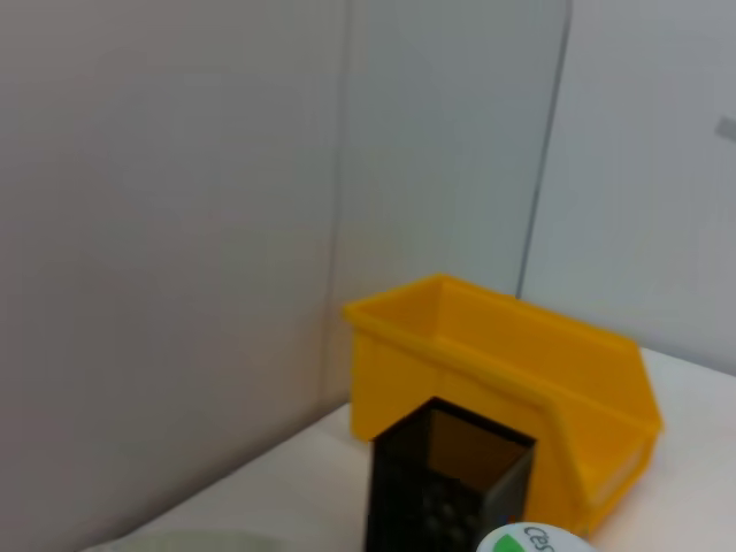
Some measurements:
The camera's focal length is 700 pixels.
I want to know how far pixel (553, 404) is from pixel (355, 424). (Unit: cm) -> 19.4 centimeters.
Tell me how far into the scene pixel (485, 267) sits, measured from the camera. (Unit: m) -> 0.822 meters.
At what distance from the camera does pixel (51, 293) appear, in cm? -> 39.2 centimeters.
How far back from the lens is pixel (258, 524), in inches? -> 19.0 inches.
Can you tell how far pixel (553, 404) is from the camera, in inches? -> 17.4 inches.
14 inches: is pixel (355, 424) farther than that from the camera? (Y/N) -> Y.
